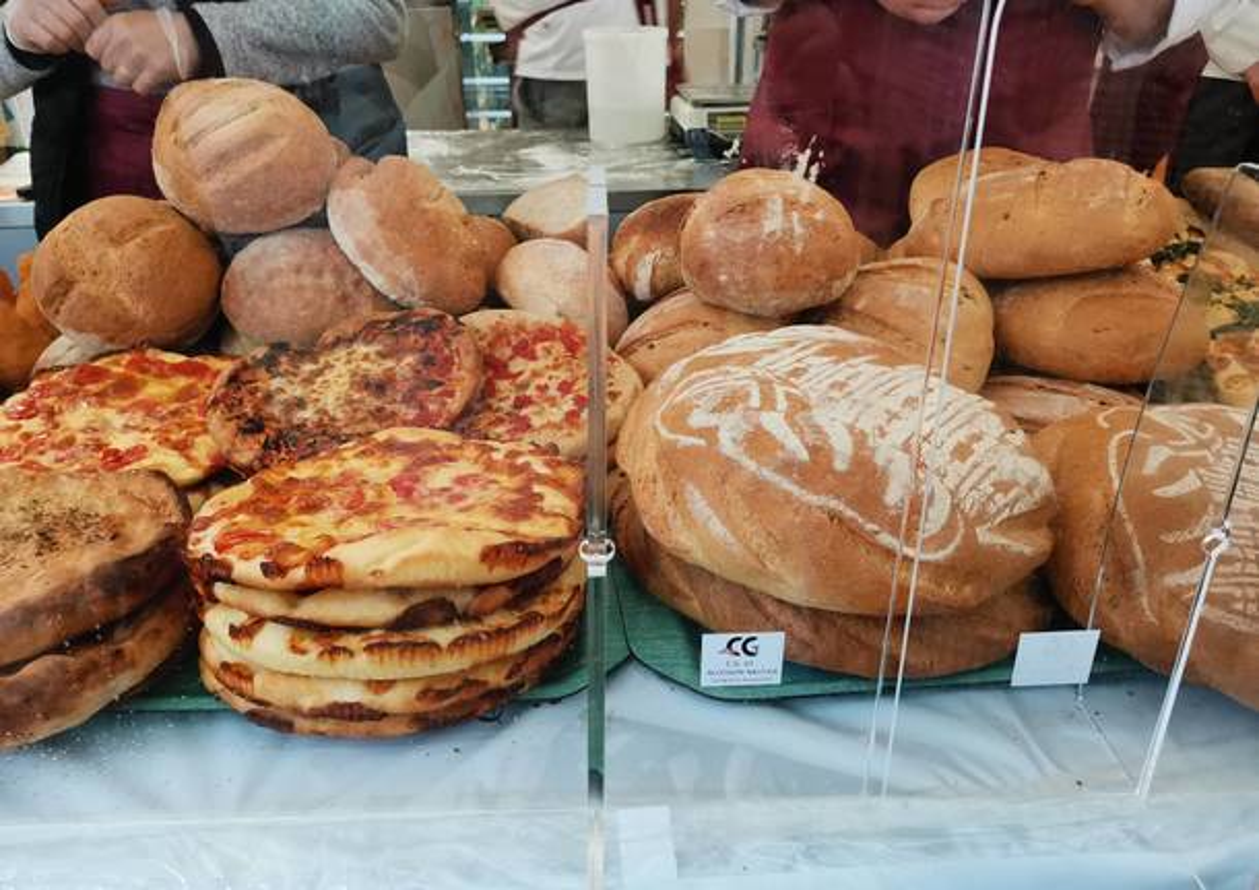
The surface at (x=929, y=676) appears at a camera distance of 1.3 m.
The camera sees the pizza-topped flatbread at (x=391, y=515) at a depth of 1.2 m.
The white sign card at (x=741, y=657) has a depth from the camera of 1.3 m.
